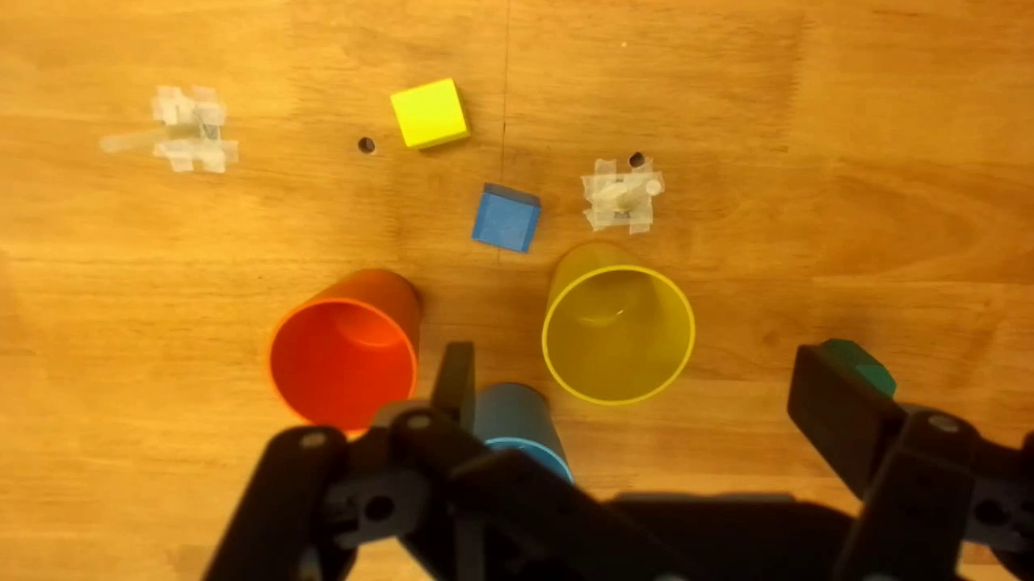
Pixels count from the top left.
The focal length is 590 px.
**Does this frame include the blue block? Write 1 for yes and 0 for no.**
1

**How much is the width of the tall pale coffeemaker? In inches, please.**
No tall pale coffeemaker in view

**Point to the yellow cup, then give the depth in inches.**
[618, 336], 14.6 inches

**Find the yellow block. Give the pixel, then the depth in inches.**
[430, 113], 12.5 inches

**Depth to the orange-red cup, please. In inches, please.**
14.5

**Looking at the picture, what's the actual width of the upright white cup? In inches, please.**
Not found

